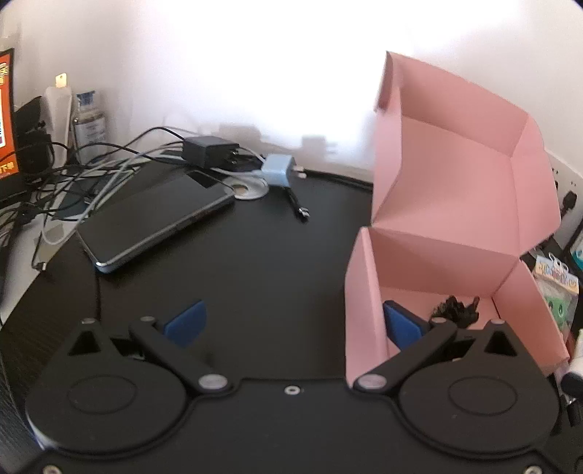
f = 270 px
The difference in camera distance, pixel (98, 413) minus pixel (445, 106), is -0.162 m.
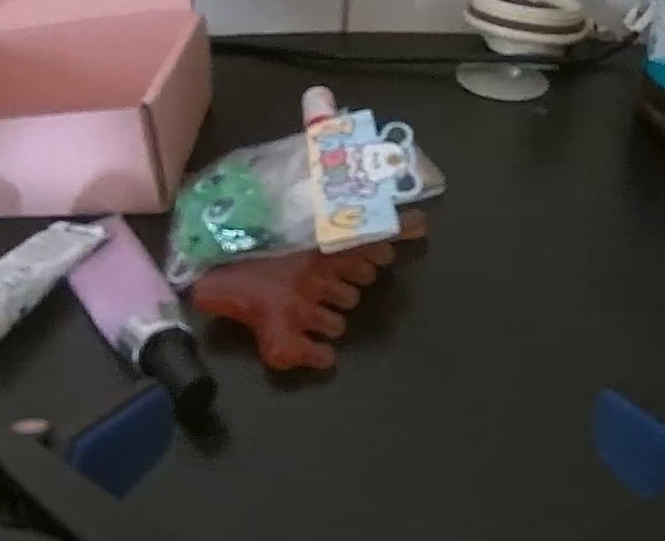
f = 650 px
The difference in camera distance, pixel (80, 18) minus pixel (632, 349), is 0.119 m.
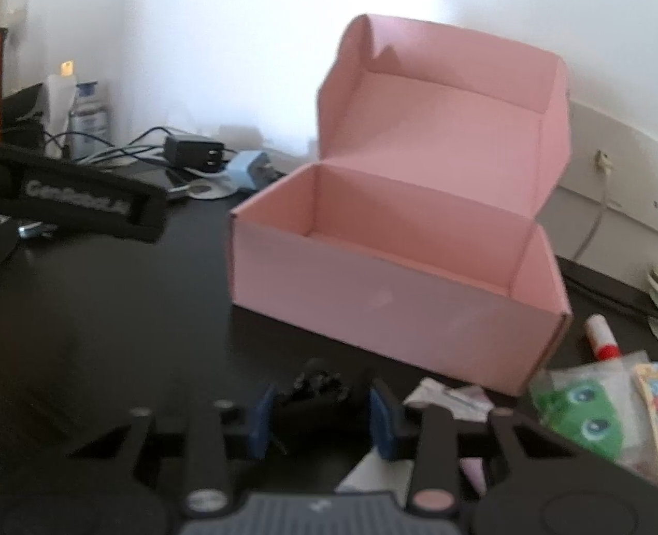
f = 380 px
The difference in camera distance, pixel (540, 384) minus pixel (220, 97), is -0.272 m.
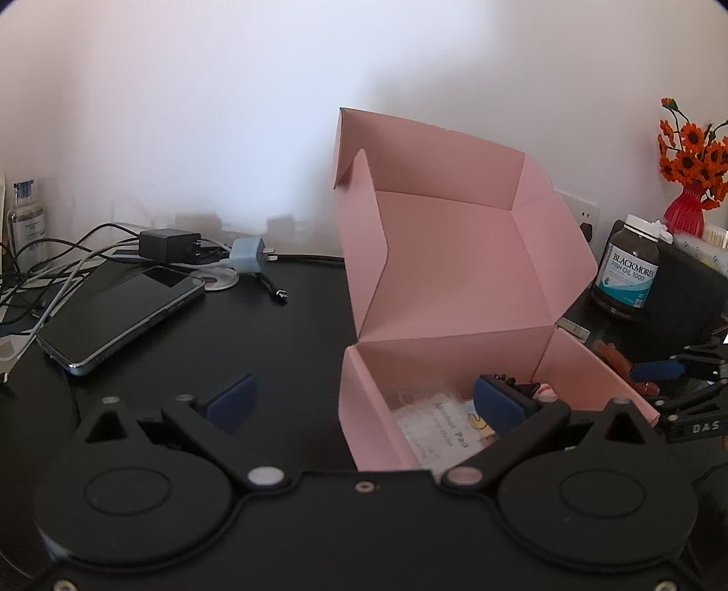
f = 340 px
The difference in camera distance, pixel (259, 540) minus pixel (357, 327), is -0.137 m.
